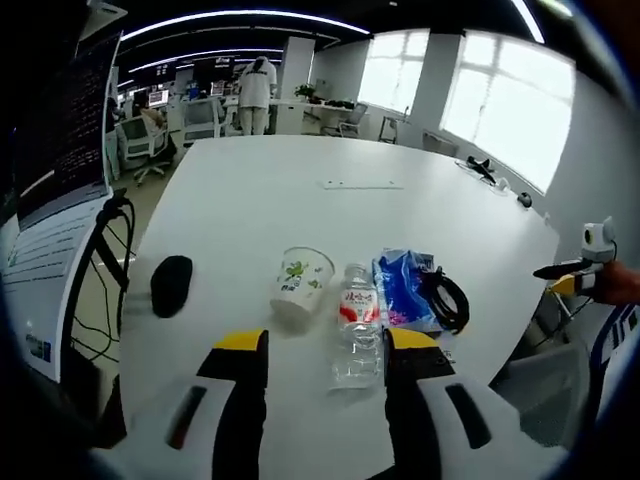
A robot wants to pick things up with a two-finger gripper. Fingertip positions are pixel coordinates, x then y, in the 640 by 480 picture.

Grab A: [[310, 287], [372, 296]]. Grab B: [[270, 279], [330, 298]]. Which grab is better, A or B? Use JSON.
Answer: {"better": "B", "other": "finger_hits_object"}

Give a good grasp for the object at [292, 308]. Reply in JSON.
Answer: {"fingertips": [[271, 279], [334, 291]]}

